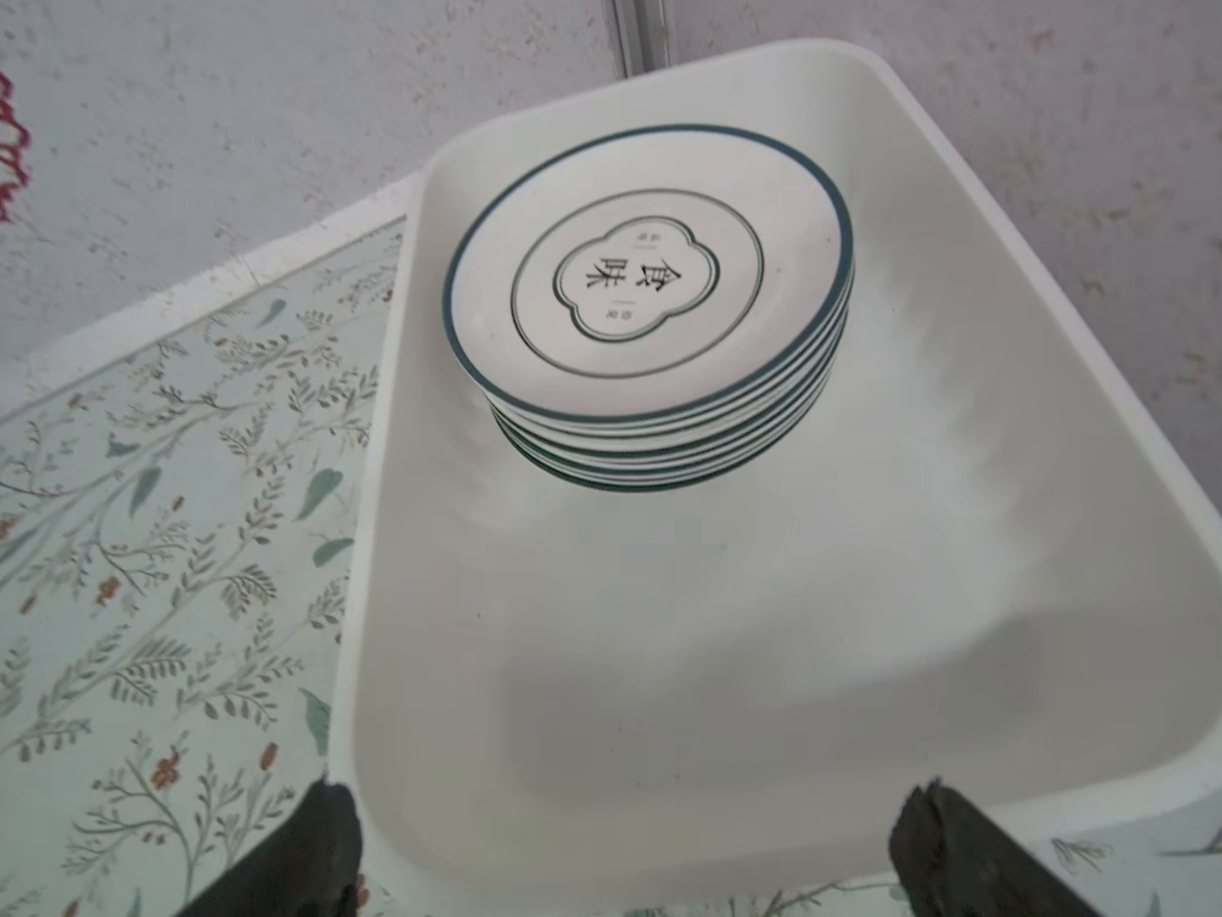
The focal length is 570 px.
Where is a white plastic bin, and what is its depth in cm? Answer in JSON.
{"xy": [803, 661], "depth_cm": 22.1}
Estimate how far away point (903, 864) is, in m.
0.098
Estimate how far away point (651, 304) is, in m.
0.252
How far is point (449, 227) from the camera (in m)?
0.316
